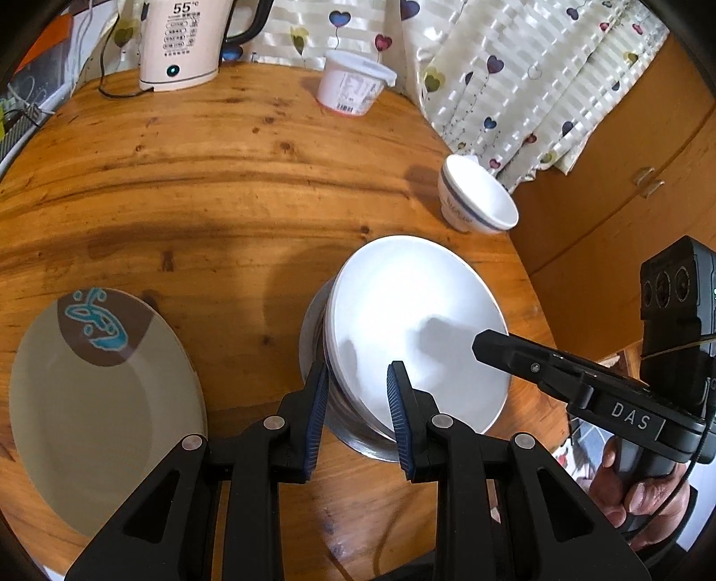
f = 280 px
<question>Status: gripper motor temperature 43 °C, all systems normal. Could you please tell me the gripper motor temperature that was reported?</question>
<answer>43 °C.</answer>
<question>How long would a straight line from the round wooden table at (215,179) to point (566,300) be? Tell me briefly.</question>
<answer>Best guess: 1065 millimeters.</answer>
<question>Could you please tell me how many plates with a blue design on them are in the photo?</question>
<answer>Just one.</answer>
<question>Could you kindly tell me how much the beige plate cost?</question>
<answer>I'm sorry, but the photo can't tell me its price.</answer>
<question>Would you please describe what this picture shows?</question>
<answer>A black gripper is held over a wooden table with white bowls, a beige plate, a lidded tub and a kettle-like appliance on it, beside a curtain patterned with hearts.</answer>
